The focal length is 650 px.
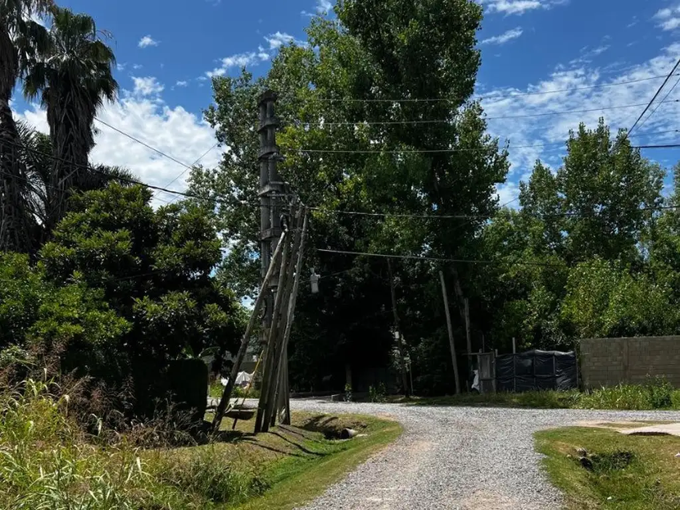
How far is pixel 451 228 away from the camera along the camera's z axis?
26.0m

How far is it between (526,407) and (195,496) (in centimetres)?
1361

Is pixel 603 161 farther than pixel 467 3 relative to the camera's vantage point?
Yes

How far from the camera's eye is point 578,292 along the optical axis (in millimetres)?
26375

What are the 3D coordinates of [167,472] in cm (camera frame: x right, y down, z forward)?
(-219, 277, 834)

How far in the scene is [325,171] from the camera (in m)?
28.9

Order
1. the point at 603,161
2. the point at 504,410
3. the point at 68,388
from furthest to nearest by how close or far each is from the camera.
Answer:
the point at 603,161 > the point at 504,410 > the point at 68,388

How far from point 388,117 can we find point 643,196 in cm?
1770

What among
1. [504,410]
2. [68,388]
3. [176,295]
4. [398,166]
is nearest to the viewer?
[68,388]

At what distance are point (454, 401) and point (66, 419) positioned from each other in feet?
54.6

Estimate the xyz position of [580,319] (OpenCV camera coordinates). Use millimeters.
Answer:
(9255, 2471, 25234)

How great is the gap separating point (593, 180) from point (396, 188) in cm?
1441

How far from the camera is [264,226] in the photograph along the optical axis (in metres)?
17.2

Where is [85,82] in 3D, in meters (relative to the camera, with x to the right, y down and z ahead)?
(-7.95, -5.41, 20.48)

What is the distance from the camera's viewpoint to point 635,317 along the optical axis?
23.5 metres

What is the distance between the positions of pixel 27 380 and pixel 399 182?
59.9 feet

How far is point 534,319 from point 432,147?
864cm

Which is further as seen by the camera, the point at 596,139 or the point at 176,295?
the point at 596,139

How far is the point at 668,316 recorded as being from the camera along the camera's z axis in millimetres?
24234

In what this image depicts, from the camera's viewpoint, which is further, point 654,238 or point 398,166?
point 654,238

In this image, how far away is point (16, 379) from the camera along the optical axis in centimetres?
988

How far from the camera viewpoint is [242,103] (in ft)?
109

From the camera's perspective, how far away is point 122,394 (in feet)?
35.4
